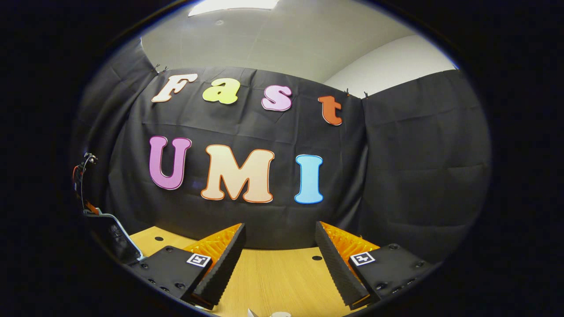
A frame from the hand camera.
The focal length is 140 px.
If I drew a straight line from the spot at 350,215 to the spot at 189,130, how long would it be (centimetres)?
About 117.8 centimetres, straight-line.

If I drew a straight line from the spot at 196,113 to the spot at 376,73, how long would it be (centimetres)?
About 200.1 centimetres, straight-line.

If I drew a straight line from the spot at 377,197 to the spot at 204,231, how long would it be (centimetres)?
About 110.1 centimetres, straight-line.

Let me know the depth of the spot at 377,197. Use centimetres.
Close to 78.3 centimetres.

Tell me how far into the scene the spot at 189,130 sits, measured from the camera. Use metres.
Close to 0.627 metres.

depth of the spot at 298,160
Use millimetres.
Its depth is about 770 millimetres.

